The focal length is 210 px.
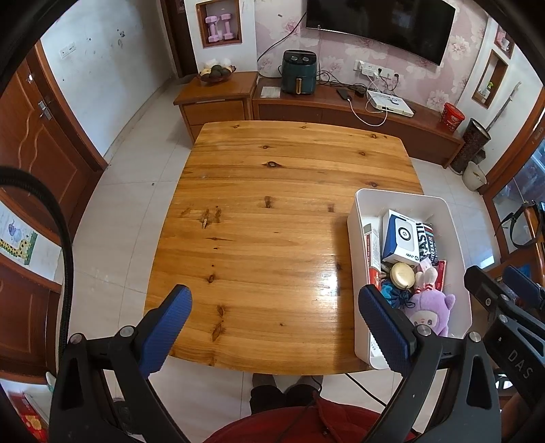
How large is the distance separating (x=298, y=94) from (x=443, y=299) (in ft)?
4.50

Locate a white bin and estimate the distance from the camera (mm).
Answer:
(453,240), 319 mm

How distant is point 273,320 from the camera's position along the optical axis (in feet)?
1.11

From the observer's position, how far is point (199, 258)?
39.2cm

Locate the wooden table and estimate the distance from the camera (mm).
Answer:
(273,211), 437 mm

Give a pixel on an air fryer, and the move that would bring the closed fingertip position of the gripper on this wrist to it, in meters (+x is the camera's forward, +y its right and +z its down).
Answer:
(298, 72), offset (0.891, 0.152, -0.983)

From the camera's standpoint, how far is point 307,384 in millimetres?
724

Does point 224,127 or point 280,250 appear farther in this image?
point 224,127

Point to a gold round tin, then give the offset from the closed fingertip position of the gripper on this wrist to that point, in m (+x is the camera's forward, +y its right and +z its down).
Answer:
[403,275], offset (0.187, 0.232, 0.052)

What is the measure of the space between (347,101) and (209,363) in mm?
1504

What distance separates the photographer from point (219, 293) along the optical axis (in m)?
0.36

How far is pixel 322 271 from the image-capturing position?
376mm

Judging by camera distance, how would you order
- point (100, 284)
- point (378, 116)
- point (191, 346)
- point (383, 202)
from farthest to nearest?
point (378, 116)
point (100, 284)
point (383, 202)
point (191, 346)

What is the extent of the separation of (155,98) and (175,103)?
1515mm

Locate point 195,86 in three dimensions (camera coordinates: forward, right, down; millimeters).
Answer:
(1100, -526, -944)

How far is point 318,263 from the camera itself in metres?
0.38

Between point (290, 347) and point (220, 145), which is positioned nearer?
point (290, 347)

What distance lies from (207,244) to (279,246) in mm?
144

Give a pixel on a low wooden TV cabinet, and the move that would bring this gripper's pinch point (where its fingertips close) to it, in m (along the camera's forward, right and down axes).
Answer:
(341,109), offset (1.014, 0.432, -0.788)

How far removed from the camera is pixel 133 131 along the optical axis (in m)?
1.66

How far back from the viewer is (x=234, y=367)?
0.30 meters

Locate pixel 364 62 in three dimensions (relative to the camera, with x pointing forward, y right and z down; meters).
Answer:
(1.081, 0.670, -1.210)

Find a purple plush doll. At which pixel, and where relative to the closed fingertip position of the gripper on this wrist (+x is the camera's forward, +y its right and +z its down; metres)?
[431, 312], offset (0.121, 0.259, 0.105)
